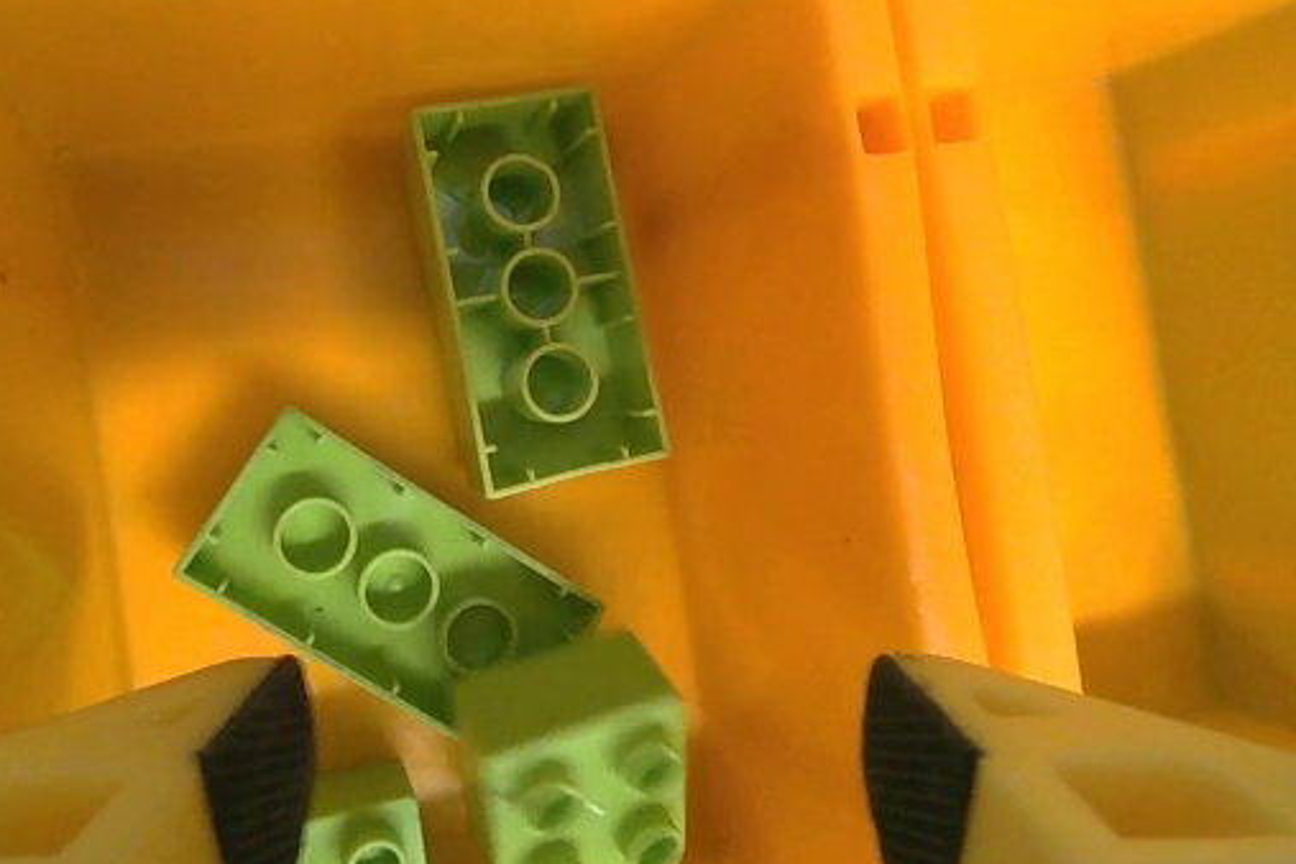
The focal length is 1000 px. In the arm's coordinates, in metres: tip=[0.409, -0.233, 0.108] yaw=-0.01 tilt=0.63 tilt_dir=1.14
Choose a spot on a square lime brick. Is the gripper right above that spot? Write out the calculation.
Square lime brick: at (566, 773)
Where the gripper would land: (455, 597)
Gap right in the picture ≈ 0.011 m
Gap up in the picture ≈ -0.021 m
Picture right, in the arm's axes = (cos(yaw), sin(yaw)) = (cos(-0.01), sin(-0.01)) = (1.000, -0.010)
Picture up, in the arm's axes = (-sin(yaw), cos(yaw)) = (0.010, 1.000)
Move = gap right × picture right + gap up × picture up = 0.011 × (1.000, -0.010) + (-0.021) × (0.010, 1.000) = (0.011, -0.021) m
Goal = tip + move = (0.409, -0.233) + (0.011, -0.021) = (0.420, -0.254) m
Length of the move = √(0.011² + (-0.021)²) = 0.024 m
Lined up (within 0.02 m)? 0.024 ≥ 0.02, so no
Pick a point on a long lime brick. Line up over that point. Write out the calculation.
Long lime brick: at (538, 290)
Where the gripper would land: (455, 597)
Gap right in the picture ≈ 0.012 m
Gap up in the picture ≈ 0.051 m
Picture right, in the arm's axes = (cos(yaw), sin(yaw)) = (cos(-0.01), sin(-0.01)) = (1.000, -0.010)
Picture up, in the arm's axes = (-sin(yaw), cos(yaw)) = (0.010, 1.000)
Move = gap right × picture right + gap up × picture up = 0.012 × (1.000, -0.010) + 0.051 × (0.010, 1.000) = (0.013, 0.051) m
Goal = tip + move = (0.409, -0.233) + (0.013, 0.051) = (0.422, -0.182) m
Length of the move = √(0.013² + 0.051²) = 0.053 m
Lined up before the move (within 0.02 m)? 0.053 ≥ 0.02, so no
